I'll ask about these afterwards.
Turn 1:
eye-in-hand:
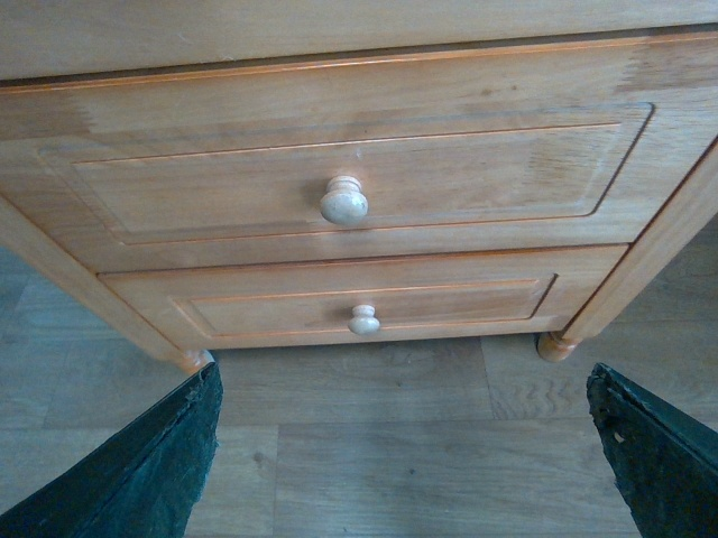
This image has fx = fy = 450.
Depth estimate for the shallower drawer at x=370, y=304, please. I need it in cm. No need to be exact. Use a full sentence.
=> The distance from the camera to the shallower drawer at x=370, y=304 is 35 cm.
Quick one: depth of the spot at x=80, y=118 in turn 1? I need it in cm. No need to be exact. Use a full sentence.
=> The camera sees the spot at x=80, y=118 in turn 1 at a depth of 20 cm.
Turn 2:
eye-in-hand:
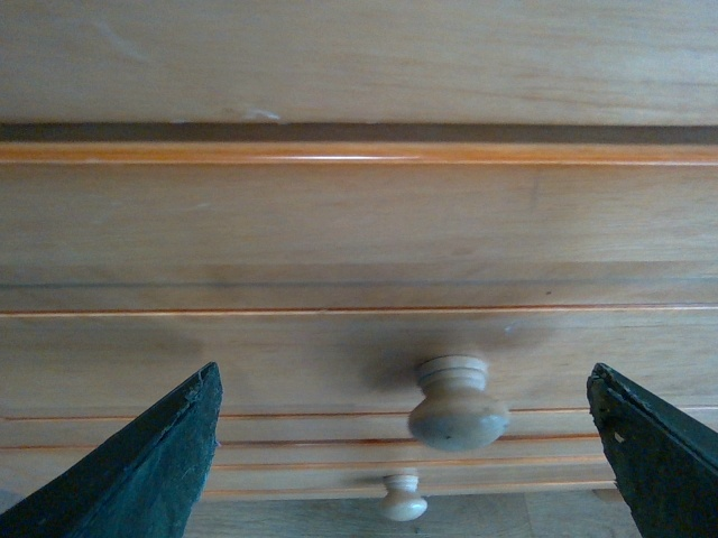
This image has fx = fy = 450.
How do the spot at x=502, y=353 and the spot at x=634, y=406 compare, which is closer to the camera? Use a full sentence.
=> Looking at the spot at x=502, y=353 and the spot at x=634, y=406, the camera sits closer to the spot at x=634, y=406.
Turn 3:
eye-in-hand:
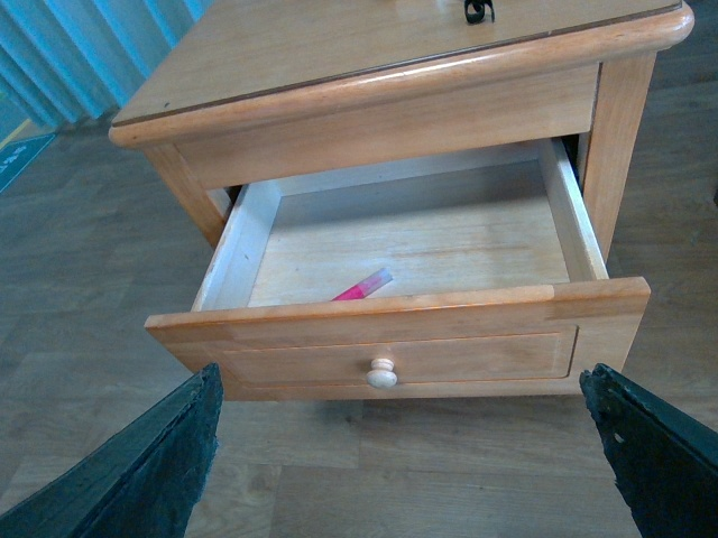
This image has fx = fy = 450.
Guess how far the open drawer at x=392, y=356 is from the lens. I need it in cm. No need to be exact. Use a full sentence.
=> The distance from the camera to the open drawer at x=392, y=356 comes out to 35 cm.
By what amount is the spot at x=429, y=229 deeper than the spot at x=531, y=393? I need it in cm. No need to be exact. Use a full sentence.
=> The front-to-back separation from the spot at x=531, y=393 back to the spot at x=429, y=229 is 12 cm.
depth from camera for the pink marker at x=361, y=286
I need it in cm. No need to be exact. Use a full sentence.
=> The pink marker at x=361, y=286 lies at roughly 46 cm from the camera.
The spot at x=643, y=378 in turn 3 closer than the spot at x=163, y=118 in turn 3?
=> Nope.
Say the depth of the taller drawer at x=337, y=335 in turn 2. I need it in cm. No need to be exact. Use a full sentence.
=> The taller drawer at x=337, y=335 in turn 2 appears at a camera distance of 10 cm.
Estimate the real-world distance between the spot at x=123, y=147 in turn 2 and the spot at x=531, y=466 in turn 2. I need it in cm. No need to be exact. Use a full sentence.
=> The straight-line distance between the spot at x=123, y=147 in turn 2 and the spot at x=531, y=466 in turn 2 is 23 cm.
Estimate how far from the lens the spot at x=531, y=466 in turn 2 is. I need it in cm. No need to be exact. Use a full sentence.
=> Relative to the camera, the spot at x=531, y=466 in turn 2 sits at a depth of 22 cm.
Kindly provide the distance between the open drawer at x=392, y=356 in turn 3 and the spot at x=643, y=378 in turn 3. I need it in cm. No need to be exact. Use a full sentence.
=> Measured in 3D, the distance from the open drawer at x=392, y=356 in turn 3 to the spot at x=643, y=378 in turn 3 is 46 cm.
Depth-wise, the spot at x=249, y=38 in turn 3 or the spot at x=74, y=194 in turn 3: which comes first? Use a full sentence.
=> Between the spot at x=249, y=38 in turn 3 and the spot at x=74, y=194 in turn 3, the lens is nearest to the spot at x=249, y=38 in turn 3.
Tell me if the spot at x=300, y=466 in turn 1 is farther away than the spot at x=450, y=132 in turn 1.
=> Yep.
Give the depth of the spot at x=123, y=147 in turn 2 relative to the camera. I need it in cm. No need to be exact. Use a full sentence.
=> The distance from the camera to the spot at x=123, y=147 in turn 2 comes out to 6 cm.
